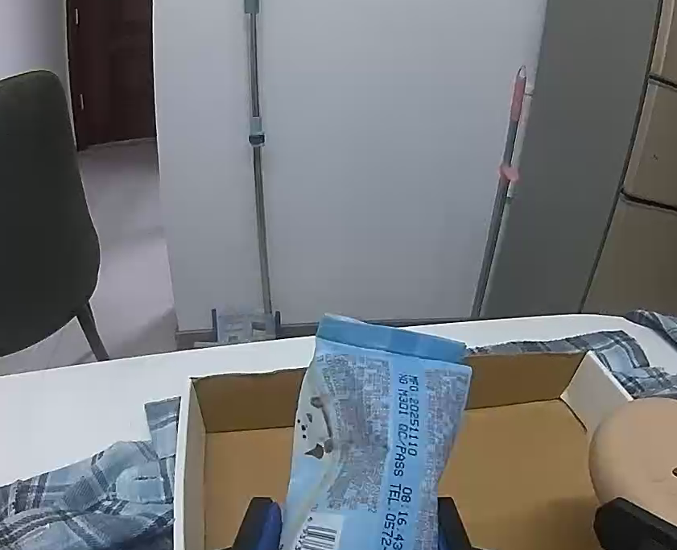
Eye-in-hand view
### What's the range from the camera to the surface at (315, 523)? Answer in mm.
101 millimeters

### Work out whether the surface at (521, 365) or the surface at (549, 107) is the more distant one.
The surface at (549, 107)

### What is the true 3D distance from the surface at (315, 523) to the surface at (472, 233)? Answer in mm.
1385 millimeters

